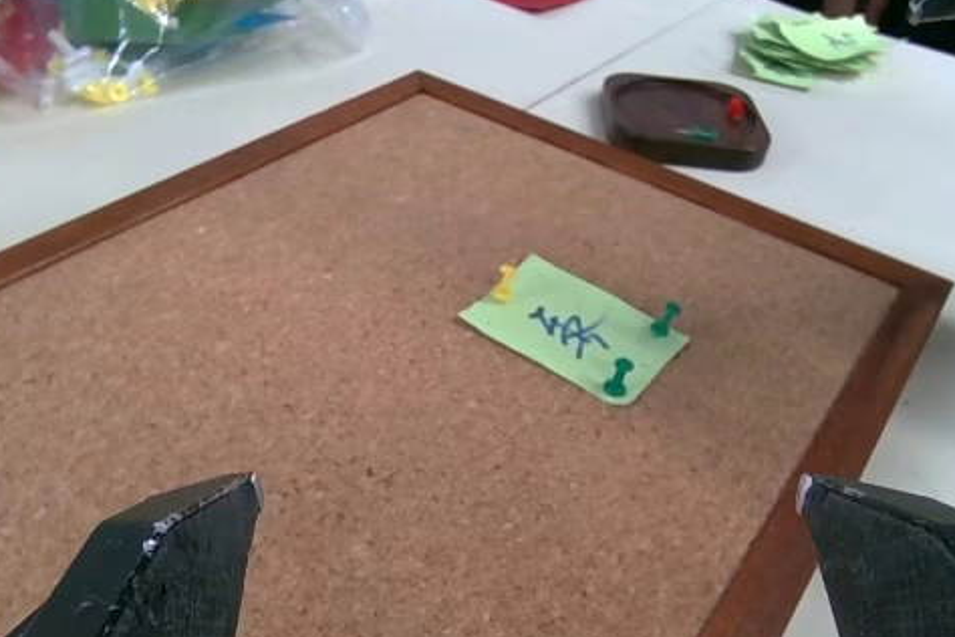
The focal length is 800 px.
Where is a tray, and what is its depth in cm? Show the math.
Location: (686, 121)
Opposite edges: (599, 113), (768, 132)
Apparent size = √((768 − 599)² + (132 − 113)²) = 170 px
True size ≈ 9.4 cm
Depth = focal length × true size / apparent size = 800 × 9.4 / 170 = 44.2 cm
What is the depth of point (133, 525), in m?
0.079
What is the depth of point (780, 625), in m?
0.216
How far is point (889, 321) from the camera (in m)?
0.319
